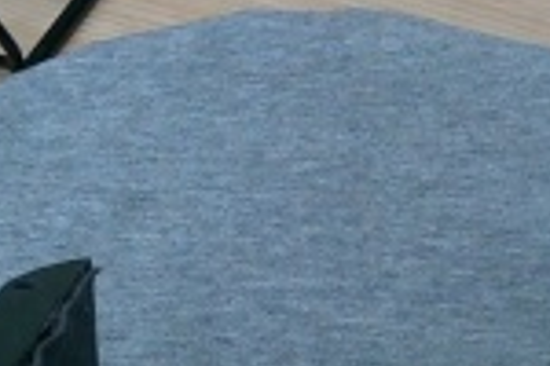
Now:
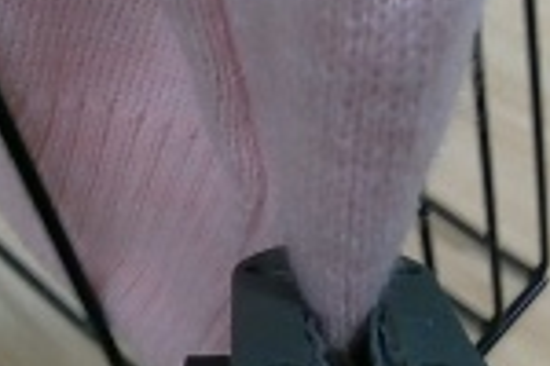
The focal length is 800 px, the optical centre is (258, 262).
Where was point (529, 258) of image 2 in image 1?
out of view
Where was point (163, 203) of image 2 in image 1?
out of view
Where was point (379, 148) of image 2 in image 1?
out of view
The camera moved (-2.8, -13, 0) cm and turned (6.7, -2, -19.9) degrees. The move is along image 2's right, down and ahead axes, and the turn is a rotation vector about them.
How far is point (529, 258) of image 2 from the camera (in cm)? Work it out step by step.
In image 1: out of view, so can't triangulate
Depth by eye ≈ 28.4 cm
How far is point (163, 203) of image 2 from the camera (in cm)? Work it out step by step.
In image 1: out of view, so can't triangulate
Depth by eye ≈ 13.4 cm
